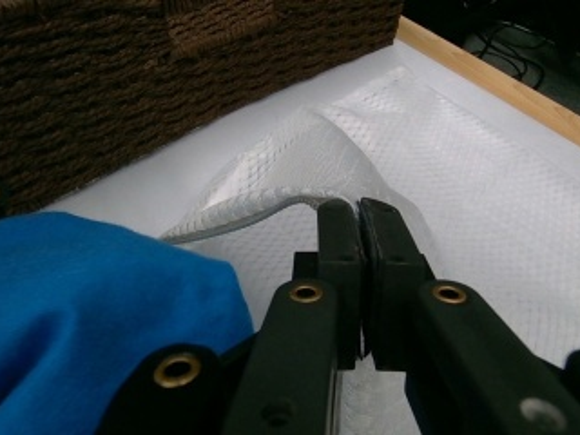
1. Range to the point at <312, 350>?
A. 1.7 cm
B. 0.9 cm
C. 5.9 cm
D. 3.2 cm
C.
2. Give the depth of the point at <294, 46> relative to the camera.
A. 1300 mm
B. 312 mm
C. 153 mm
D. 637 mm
B.
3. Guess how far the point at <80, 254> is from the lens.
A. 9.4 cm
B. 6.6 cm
A.
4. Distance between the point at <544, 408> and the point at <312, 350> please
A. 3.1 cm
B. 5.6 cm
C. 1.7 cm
A.
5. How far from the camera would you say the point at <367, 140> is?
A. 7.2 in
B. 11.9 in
B.
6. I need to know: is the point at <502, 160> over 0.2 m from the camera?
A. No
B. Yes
B.
